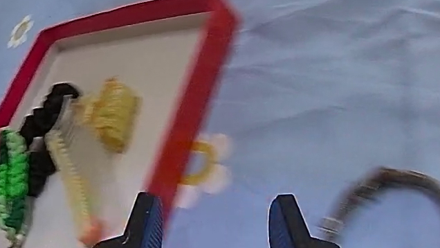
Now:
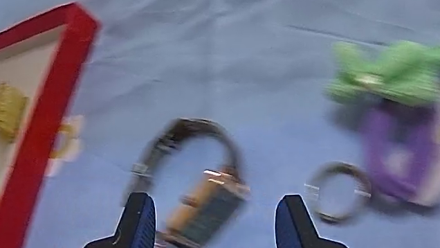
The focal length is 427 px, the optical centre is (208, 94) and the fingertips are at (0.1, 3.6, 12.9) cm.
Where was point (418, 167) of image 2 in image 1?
out of view
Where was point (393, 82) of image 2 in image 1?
out of view
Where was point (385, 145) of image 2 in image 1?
out of view
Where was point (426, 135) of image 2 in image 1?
out of view
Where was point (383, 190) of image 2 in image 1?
out of view
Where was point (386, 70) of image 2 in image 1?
out of view
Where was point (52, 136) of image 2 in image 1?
[183, 156]
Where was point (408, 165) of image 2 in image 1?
out of view
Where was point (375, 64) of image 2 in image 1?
out of view
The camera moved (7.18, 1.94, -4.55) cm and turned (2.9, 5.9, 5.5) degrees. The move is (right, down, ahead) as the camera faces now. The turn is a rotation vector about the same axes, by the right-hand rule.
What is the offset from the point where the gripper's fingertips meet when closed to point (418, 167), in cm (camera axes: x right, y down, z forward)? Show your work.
Match in image 1: out of view, so can't triangulate
Depth by eye ≈ 13.3 cm
Right of the camera ≈ 7.3 cm
Down from the camera ≈ 2.5 cm
From the fingertips = (right, down, depth) - fingertips = (7.3, 2.5, 13.3) - (0.1, 3.6, 12.9) = (7.2, -1.1, 0.4) cm
Between the fingers? no
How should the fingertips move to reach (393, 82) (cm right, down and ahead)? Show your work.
Match in image 1: out of view, so can't triangulate
Depth by eye ≈ 13.8 cm
Right of the camera ≈ 6.4 cm
Down from the camera ≈ -0.4 cm
From the fingertips = (right, down, depth) - fingertips = (6.4, -0.4, 13.8) - (0.1, 3.6, 12.9) = (6.3, -4.0, 0.9) cm
Between the fingers? no
